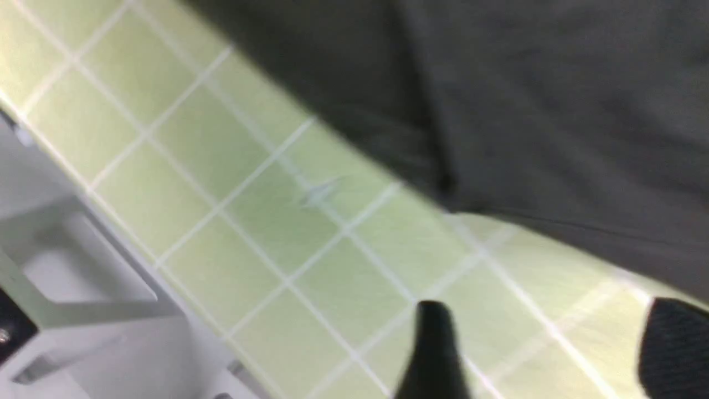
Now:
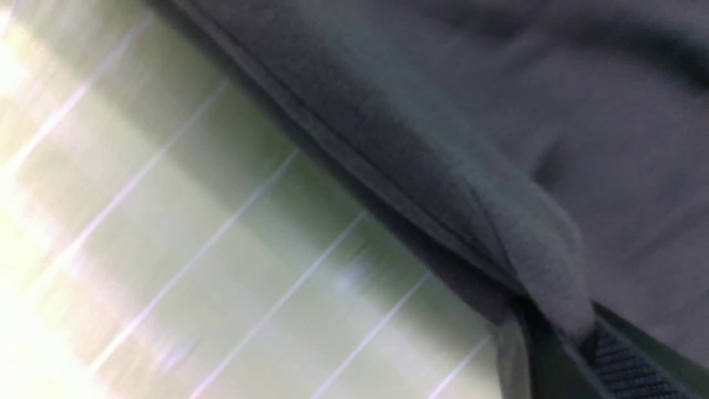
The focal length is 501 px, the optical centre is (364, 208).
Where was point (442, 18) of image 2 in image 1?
out of view
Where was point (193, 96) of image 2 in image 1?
out of view
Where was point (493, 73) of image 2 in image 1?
out of view
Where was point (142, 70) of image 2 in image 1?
out of view
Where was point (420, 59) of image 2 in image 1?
out of view
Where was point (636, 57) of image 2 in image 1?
out of view
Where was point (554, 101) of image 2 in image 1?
out of view
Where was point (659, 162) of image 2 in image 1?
out of view
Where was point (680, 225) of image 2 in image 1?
out of view
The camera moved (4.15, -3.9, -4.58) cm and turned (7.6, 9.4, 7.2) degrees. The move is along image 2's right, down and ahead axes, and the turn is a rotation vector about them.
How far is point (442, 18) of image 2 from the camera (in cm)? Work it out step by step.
Same point in image 1: out of view, so can't triangulate
Estimated depth ≈ 26.1 cm
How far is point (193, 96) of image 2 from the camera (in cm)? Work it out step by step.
Same point in image 1: out of view, so can't triangulate
Estimated depth ≈ 25.5 cm
